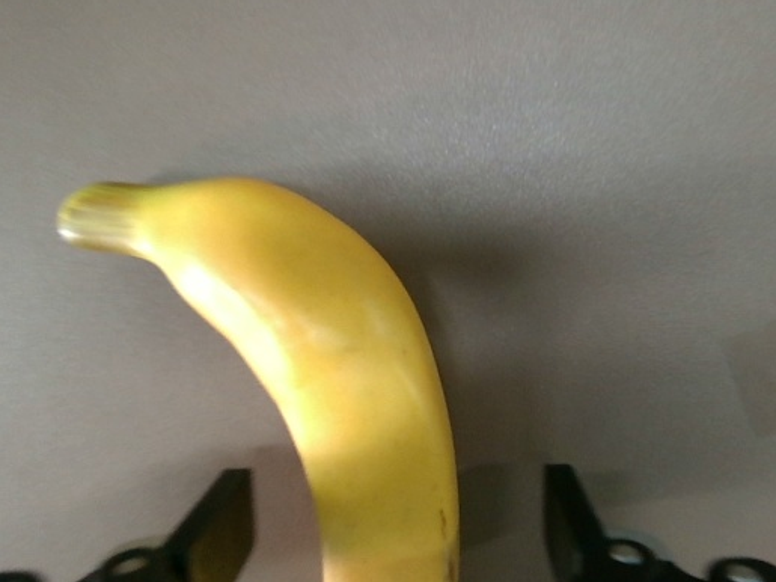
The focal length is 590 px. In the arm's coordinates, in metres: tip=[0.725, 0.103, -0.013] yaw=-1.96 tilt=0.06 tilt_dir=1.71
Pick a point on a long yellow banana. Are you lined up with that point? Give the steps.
Long yellow banana: pixel (306, 300)
Where the gripper would land: (400, 486)
Error right in the image: about -0.014 m
Error up in the image: about 0.059 m
Image right, in the arm's axes = (cos(yaw), sin(yaw)) = (cos(-1.96), sin(-1.96)) = (-0.379, -0.925)
Image up, in the arm's axes = (-sin(yaw), cos(yaw)) = (0.925, -0.379)
Move = error right * image right + error up * image up = -0.014 * (-0.379, -0.925) + 0.059 * (0.925, -0.379) = (0.060, -0.009) m
New position = tip + move = (0.725, 0.103) + (0.060, -0.009) = (0.785, 0.094) m
Distance to move = sqrt(0.060^2 + (-0.009)^2) = 0.061 m
Lined up (within 0.02 m)? 0.061 >= 0.02, so no
